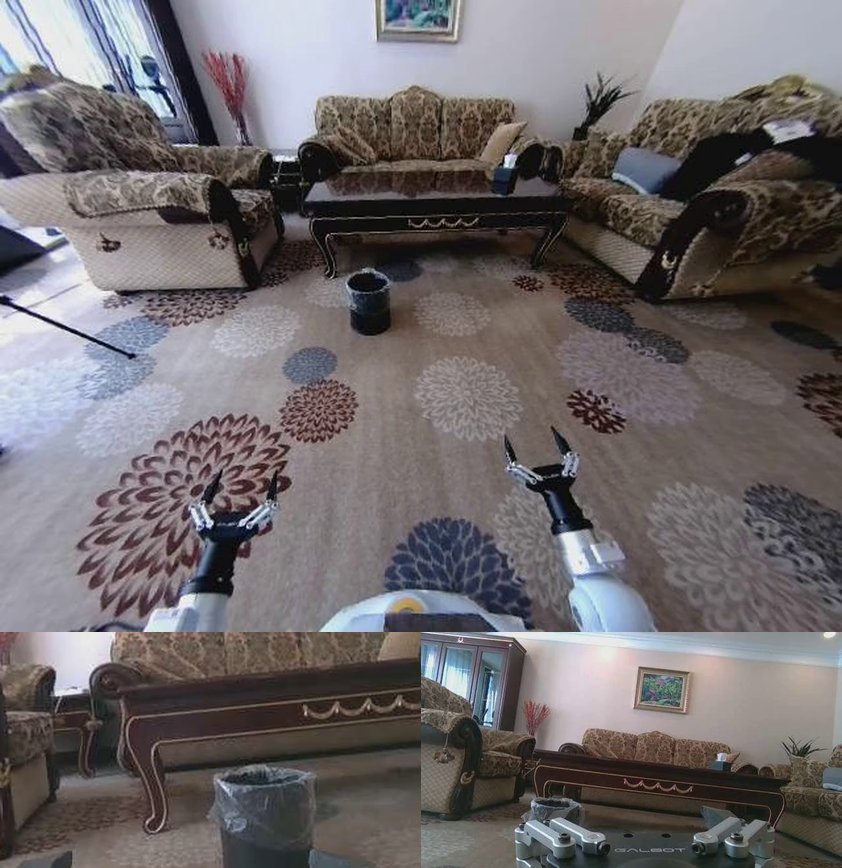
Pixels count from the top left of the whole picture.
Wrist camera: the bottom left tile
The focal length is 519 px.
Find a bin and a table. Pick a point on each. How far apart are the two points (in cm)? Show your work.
Bin: at (265, 829), depth ≈ 112.8 cm
Table: at (358, 699), depth ≈ 174.5 cm
Offset across the image ≈ 55.1 cm
Depth offset = 174.5 - 112.8 = 61.7 cm
Total distance = √(offset across the image² + depth offset²) = √(55.1² + 61.7²) = 82.7 cm
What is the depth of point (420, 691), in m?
1.75
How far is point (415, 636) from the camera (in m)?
3.13
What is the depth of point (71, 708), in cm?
299.6
